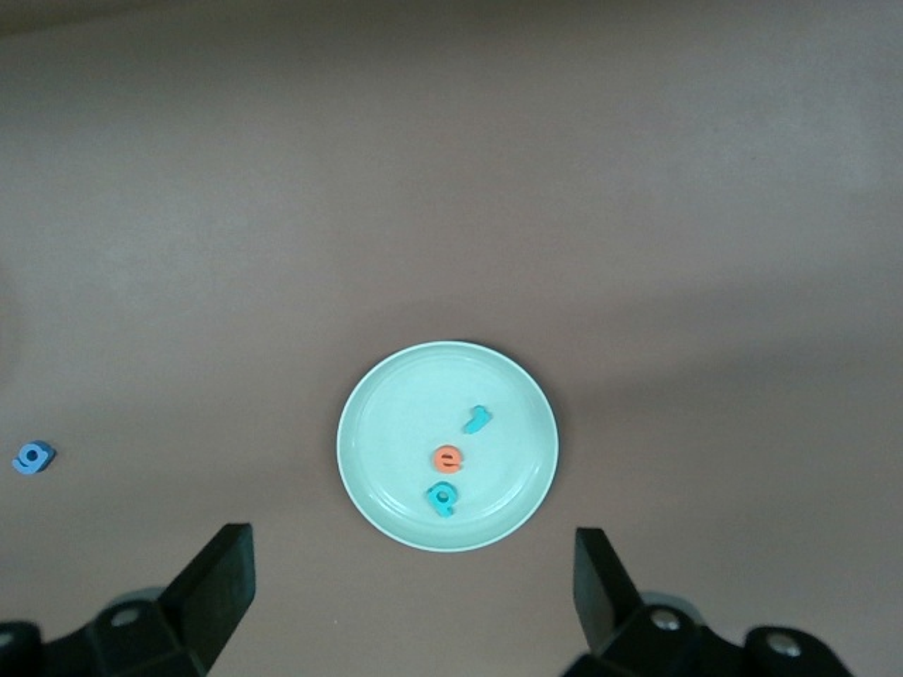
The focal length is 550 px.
The real-world width of the pale mint-green plate is close to 198 millimeters.
The distance from the camera to the pale mint-green plate is 502 millimeters.
